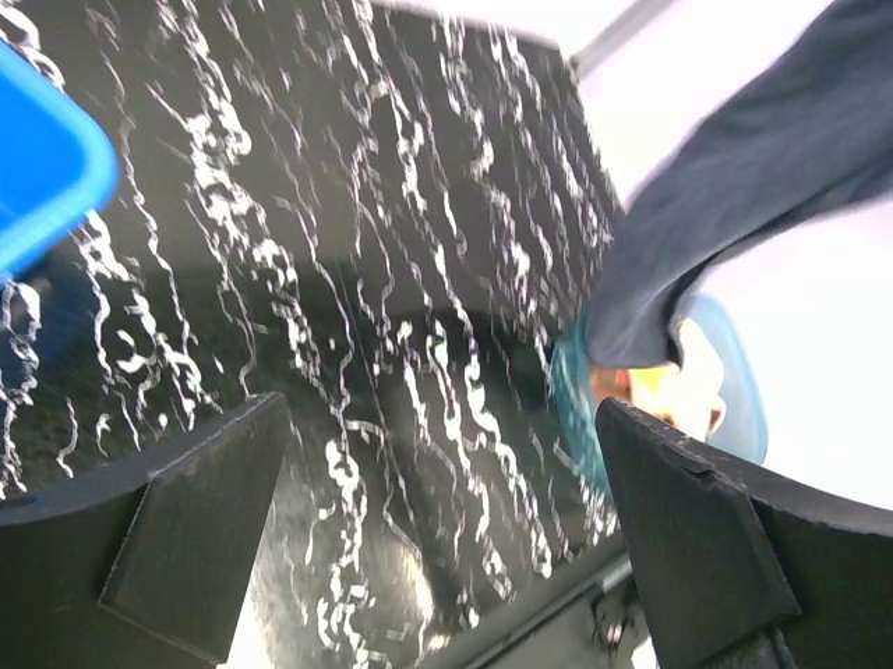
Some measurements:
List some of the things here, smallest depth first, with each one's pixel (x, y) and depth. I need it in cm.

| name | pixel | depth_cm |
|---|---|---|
| blue plastic bin | [57, 166] | 33.0 |
| light blue bowl | [743, 432] | 77.1 |

